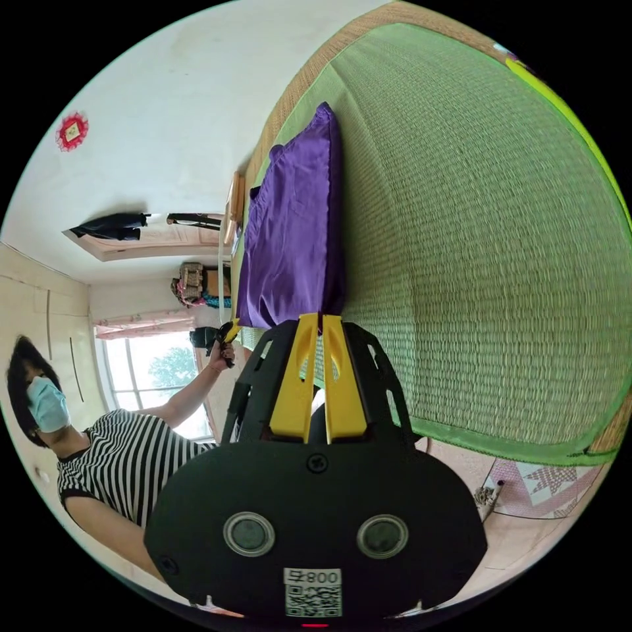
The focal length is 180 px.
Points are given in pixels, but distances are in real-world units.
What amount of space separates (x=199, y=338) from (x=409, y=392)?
3.252 metres

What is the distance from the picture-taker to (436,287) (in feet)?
0.422

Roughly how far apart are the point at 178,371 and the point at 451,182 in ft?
12.866

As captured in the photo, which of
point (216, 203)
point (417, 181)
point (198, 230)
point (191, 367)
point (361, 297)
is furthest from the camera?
point (191, 367)

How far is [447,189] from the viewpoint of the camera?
106mm

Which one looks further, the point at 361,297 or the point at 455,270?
the point at 361,297

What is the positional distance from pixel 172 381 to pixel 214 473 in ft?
12.904

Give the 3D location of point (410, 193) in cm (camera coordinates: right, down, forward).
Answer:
(8.5, -12.0, 13.5)

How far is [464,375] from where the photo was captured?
0.111 metres

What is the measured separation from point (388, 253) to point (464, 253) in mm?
74

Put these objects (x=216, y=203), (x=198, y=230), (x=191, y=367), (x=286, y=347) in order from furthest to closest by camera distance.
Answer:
1. (x=191, y=367)
2. (x=198, y=230)
3. (x=216, y=203)
4. (x=286, y=347)

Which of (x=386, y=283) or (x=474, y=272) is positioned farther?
(x=386, y=283)

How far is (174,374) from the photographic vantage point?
2.725m

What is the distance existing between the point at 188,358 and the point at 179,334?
46.4 centimetres

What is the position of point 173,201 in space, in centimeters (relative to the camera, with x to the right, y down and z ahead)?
(-103.7, -86.4, 89.6)

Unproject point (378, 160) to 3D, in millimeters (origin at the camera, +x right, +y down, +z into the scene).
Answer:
(67, -183, 155)

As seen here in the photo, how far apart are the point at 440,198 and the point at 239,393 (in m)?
0.194

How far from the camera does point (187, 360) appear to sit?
283.0cm

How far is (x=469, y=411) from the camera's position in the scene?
0.105 meters

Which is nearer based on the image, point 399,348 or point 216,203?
point 399,348

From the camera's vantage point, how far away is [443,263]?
0.399ft

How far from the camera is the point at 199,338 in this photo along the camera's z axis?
8.741ft

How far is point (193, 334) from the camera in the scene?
8.637ft
